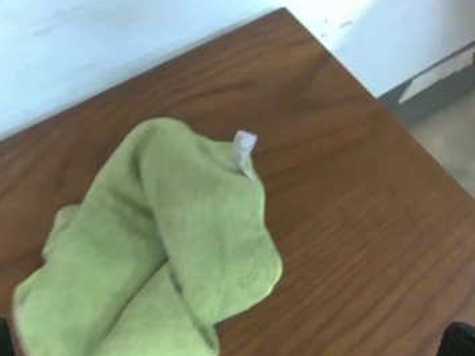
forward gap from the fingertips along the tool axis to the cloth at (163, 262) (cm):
15.4
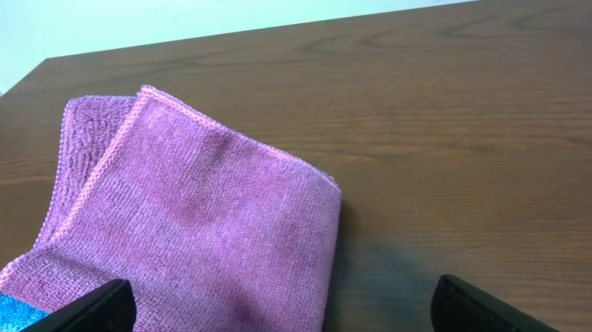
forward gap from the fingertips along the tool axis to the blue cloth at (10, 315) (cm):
4.9
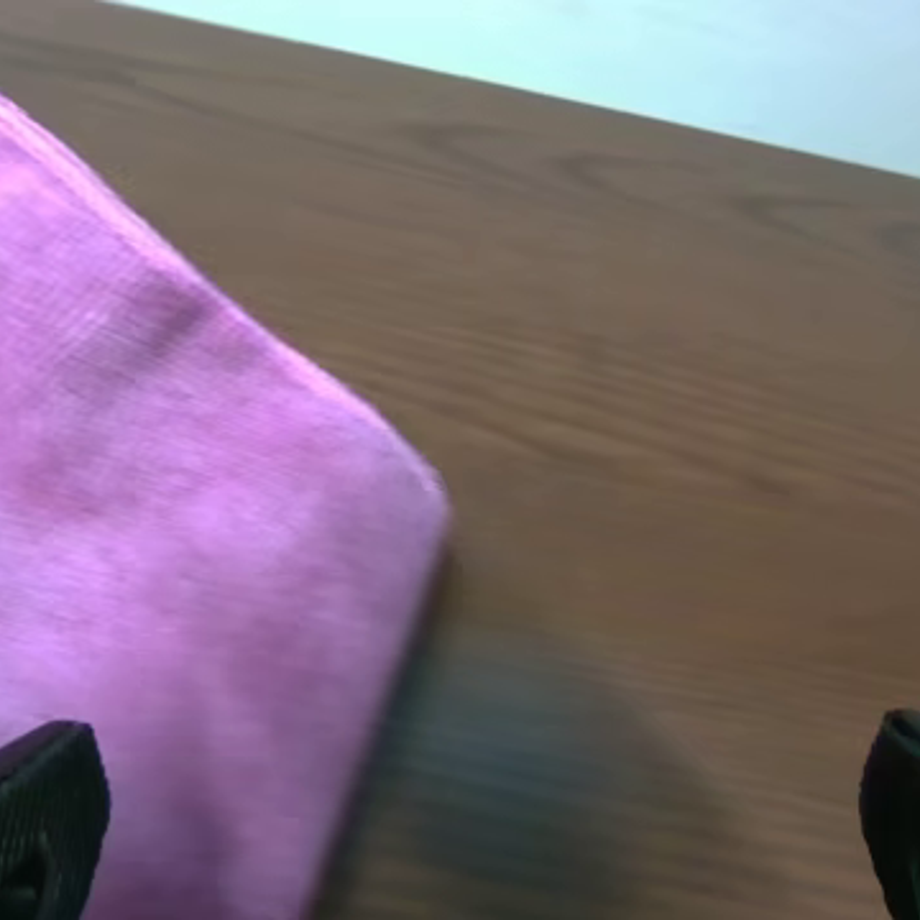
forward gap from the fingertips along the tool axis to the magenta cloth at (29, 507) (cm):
6.6
